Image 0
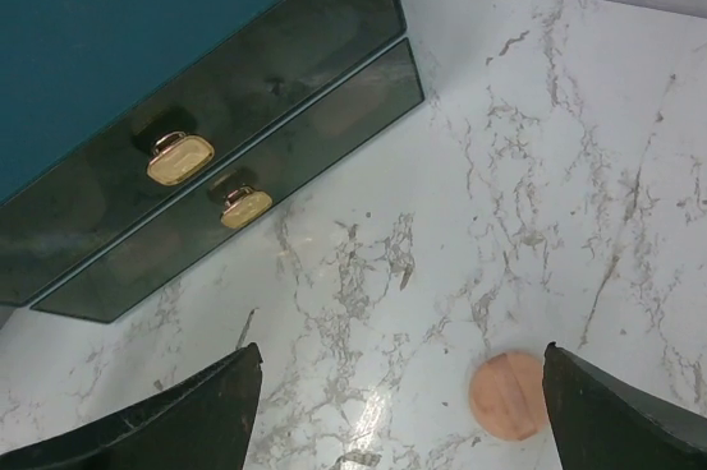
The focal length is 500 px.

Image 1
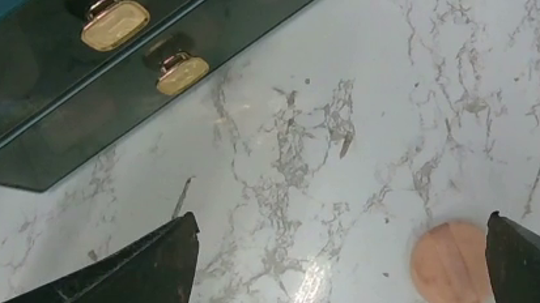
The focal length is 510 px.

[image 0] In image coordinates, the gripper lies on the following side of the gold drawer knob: right.
